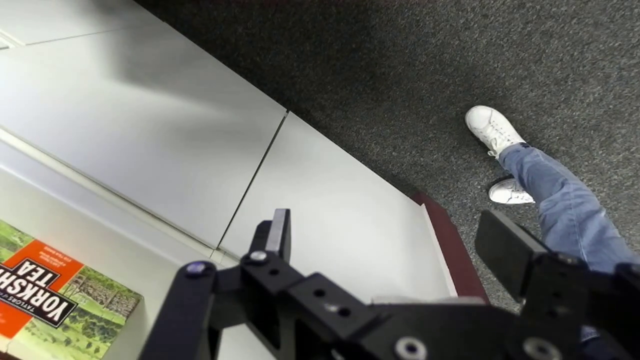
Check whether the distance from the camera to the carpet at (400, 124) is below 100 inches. Yes.
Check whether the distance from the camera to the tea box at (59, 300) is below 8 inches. No.
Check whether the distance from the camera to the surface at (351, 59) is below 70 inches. Yes.
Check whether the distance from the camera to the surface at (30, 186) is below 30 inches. Yes.
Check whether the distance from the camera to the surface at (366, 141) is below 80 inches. Yes.
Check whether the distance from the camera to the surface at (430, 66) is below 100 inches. Yes.
